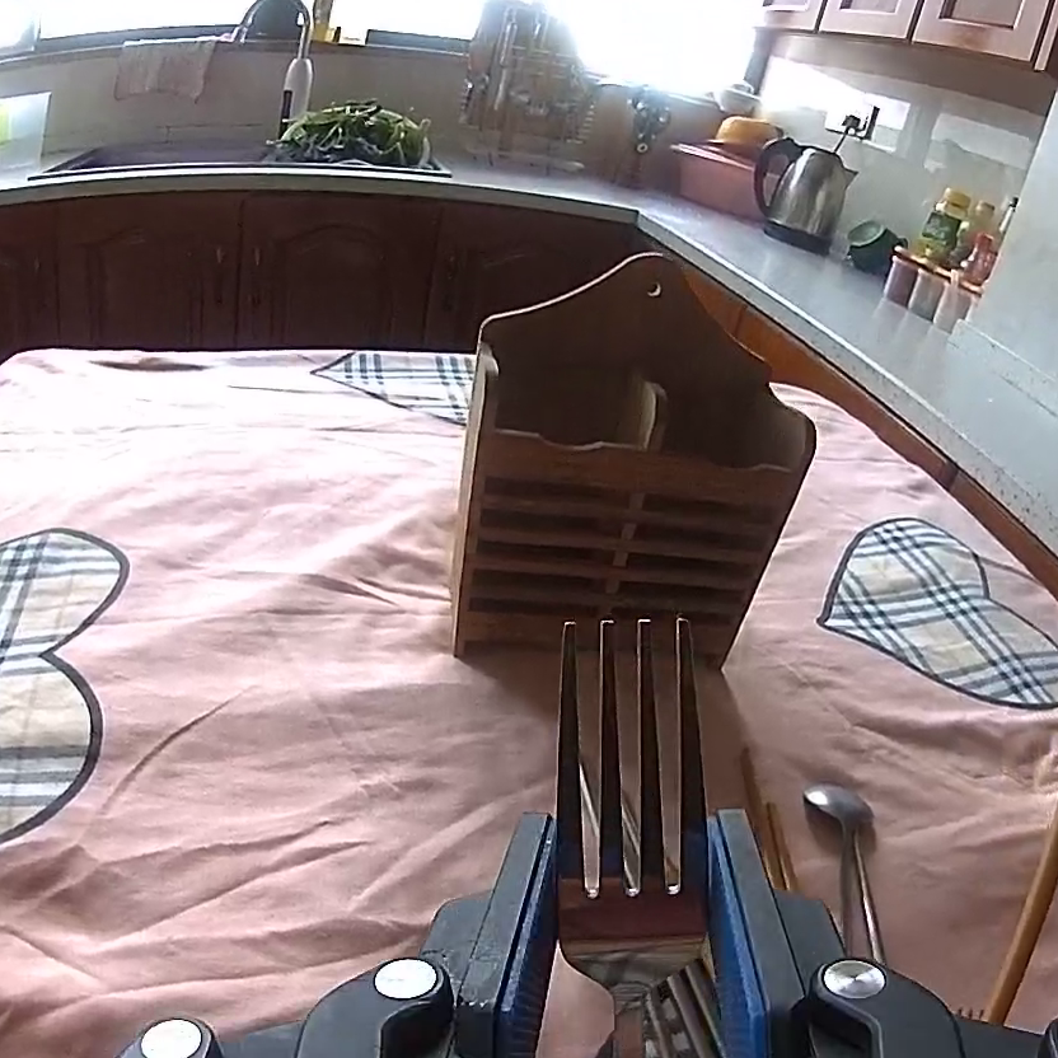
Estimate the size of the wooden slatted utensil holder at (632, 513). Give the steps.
Real size ≈ 17.0 cm
Opposite edges: (626, 620), (648, 255)
Size in pixels = √((648 − 626)² + (620 − 255)²) = 366 px
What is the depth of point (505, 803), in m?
0.301
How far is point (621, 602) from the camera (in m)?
0.364
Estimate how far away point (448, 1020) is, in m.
0.076
